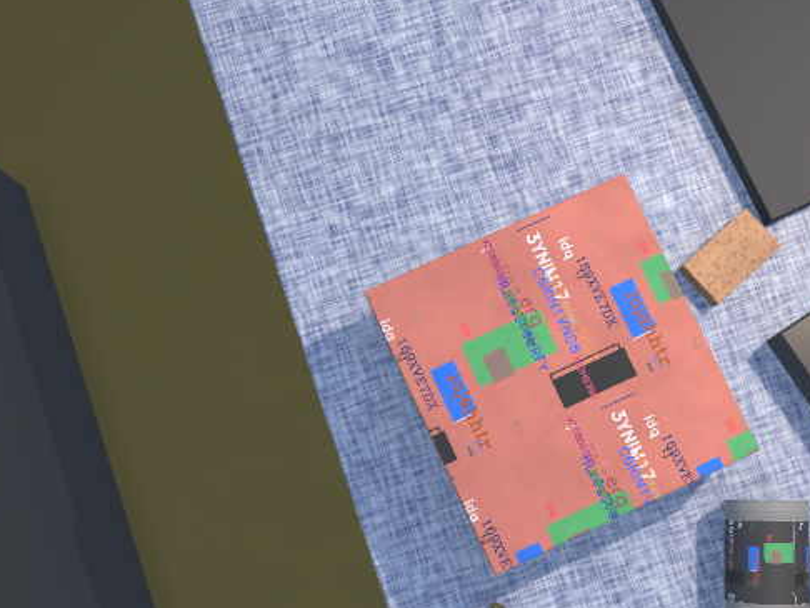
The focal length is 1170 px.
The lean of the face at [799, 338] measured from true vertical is 89°.
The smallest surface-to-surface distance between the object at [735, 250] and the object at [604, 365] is 2.9 centimeters.
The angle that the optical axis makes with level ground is 80°.
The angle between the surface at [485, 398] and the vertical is 90°.
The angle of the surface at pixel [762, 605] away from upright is 69°.
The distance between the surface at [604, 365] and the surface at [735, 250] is 16.8 centimeters.
